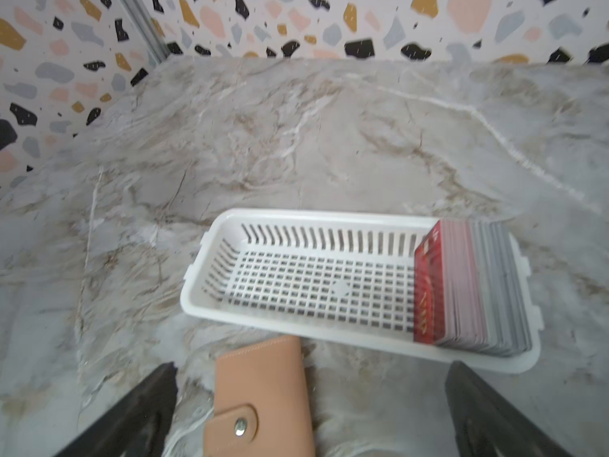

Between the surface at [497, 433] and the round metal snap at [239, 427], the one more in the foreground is the surface at [497, 433].
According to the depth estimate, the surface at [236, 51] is 24.1 in from the camera.
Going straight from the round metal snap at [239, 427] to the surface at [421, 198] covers 10.0 in.
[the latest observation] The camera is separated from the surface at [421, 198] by 11.4 in.
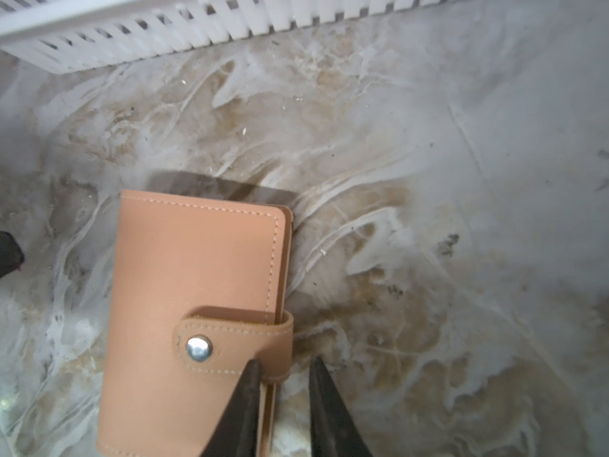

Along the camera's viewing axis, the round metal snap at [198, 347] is 3.6 in out.
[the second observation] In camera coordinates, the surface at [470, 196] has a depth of 4.0 in.
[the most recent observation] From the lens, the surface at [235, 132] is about 4.5 in away.
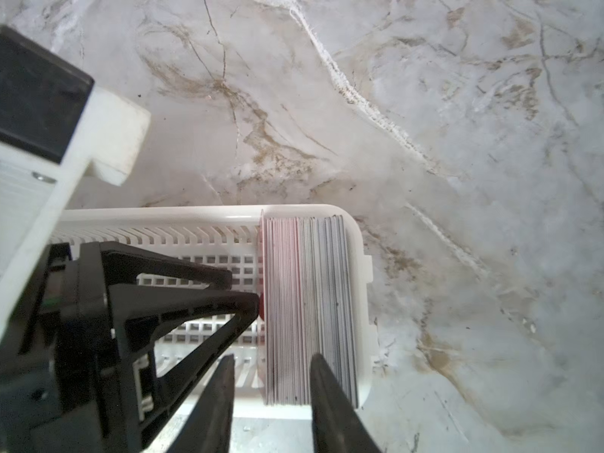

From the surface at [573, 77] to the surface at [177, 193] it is 12.5 in.
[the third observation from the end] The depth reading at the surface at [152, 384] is 3.3 in.
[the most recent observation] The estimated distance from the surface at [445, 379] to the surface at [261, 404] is 4.8 in.
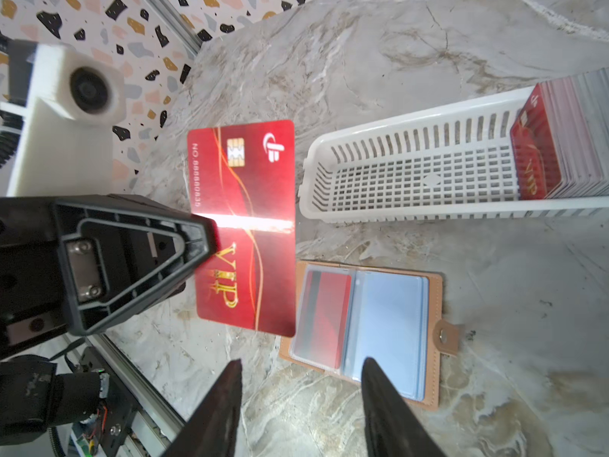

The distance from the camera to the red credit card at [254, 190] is 4.4 in.
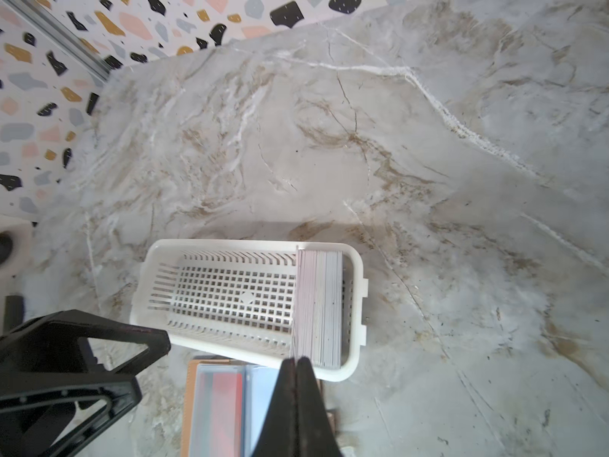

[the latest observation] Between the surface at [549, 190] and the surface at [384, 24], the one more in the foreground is the surface at [549, 190].
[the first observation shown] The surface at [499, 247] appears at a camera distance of 7.3 in.
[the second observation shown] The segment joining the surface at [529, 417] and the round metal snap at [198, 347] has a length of 4.8 in.
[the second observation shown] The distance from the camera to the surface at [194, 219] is 3.8 in.
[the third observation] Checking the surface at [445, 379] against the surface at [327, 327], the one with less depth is the surface at [327, 327].
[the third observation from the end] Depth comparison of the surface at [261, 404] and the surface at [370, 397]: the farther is the surface at [370, 397].
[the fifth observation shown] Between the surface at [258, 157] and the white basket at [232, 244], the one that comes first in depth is the white basket at [232, 244].
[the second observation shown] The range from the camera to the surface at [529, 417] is 3.8 in.
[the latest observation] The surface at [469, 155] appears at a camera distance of 10.2 in.
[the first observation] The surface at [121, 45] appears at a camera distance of 24.3 in.
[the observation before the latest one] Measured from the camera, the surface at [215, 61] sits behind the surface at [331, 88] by 9.5 in.
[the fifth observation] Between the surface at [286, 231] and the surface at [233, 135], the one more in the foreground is the surface at [286, 231].
